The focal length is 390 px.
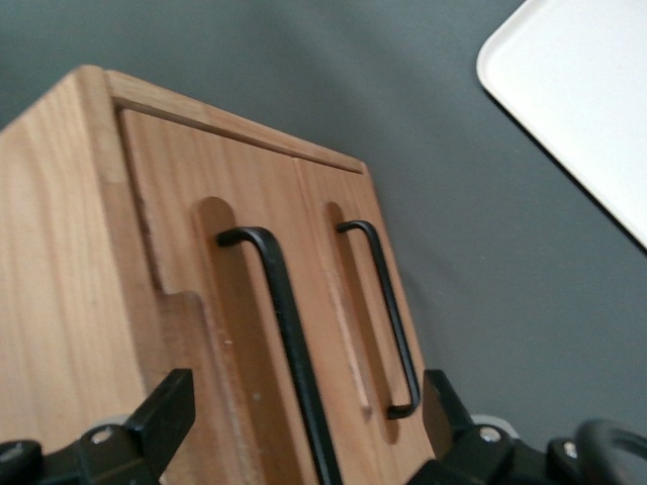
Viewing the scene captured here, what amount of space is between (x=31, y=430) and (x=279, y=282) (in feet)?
0.47

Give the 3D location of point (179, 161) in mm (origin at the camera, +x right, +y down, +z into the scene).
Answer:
(-76, -42, 199)

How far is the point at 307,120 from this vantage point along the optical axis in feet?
1.60

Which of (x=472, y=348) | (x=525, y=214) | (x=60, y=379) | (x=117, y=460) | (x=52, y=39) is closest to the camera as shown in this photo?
(x=117, y=460)

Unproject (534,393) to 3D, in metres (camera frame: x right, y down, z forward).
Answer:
(0.209, 0.153, 0.392)

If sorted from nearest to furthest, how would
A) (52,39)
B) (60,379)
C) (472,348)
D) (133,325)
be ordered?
(133,325) → (60,379) → (472,348) → (52,39)

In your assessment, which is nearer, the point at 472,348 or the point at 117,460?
the point at 117,460

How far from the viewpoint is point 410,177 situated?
43.5cm

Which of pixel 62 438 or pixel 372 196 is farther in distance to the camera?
pixel 372 196

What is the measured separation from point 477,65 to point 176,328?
380 mm

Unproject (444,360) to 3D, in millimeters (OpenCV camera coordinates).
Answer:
(129, 131, 433)

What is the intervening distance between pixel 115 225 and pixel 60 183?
3.7 cm

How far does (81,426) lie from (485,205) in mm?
377

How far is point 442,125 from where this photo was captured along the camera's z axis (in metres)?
0.41

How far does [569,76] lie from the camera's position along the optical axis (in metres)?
0.36

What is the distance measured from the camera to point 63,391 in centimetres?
17.8

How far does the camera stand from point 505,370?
0.40 meters

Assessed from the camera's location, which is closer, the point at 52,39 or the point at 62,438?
the point at 62,438

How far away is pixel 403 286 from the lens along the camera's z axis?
44.8 centimetres

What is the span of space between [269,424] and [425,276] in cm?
27.9

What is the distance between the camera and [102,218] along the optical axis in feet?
0.52

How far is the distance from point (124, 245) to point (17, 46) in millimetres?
888

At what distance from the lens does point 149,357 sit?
0.514 ft
